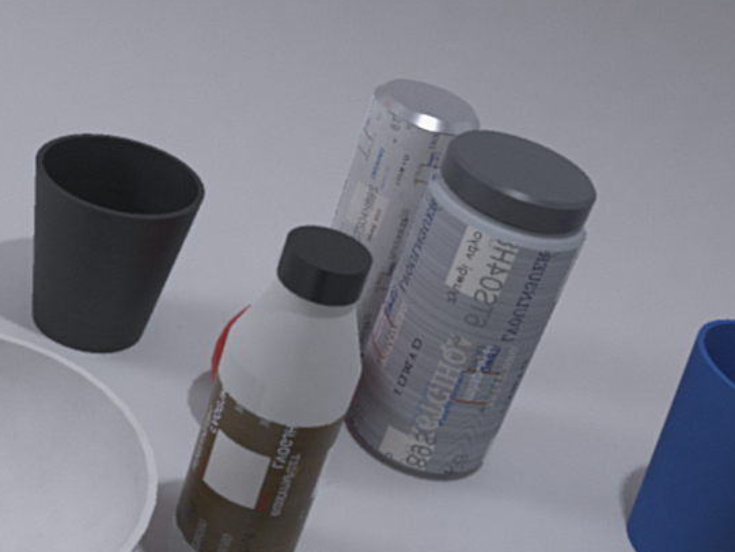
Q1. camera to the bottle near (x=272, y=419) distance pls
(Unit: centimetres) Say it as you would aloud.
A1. forty centimetres

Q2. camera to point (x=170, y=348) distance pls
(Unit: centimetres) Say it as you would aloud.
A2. fifty-seven centimetres

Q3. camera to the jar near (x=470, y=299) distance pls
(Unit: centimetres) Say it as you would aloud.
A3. forty-nine centimetres

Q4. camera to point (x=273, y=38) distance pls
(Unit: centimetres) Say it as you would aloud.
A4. ninety-eight centimetres

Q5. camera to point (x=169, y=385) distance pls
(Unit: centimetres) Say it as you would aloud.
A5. fifty-four centimetres

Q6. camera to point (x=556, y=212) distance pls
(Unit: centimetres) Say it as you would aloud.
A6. forty-eight centimetres

